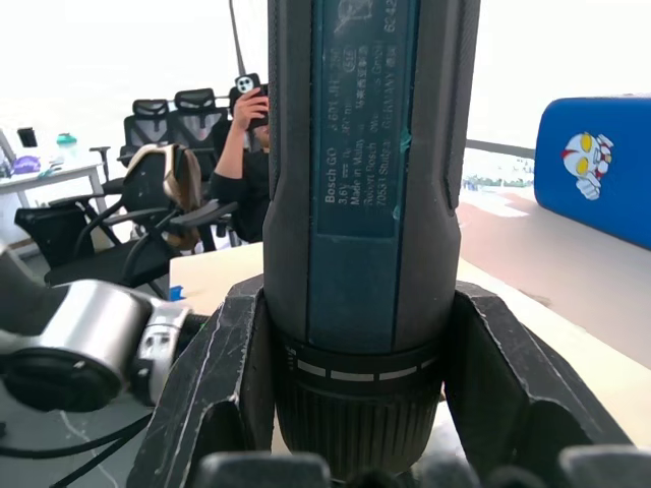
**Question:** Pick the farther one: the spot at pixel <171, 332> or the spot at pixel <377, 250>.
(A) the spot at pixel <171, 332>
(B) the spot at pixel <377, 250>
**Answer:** A

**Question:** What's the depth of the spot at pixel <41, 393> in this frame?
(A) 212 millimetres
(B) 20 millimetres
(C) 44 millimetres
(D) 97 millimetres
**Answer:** A

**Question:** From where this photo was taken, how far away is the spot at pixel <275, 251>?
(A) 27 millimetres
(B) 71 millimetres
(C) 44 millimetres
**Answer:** B

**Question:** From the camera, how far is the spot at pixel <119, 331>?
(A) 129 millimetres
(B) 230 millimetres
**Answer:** B

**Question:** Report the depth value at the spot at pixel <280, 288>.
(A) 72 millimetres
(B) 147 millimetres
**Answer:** A

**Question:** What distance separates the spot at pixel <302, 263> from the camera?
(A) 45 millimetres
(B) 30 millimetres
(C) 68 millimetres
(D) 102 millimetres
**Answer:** C

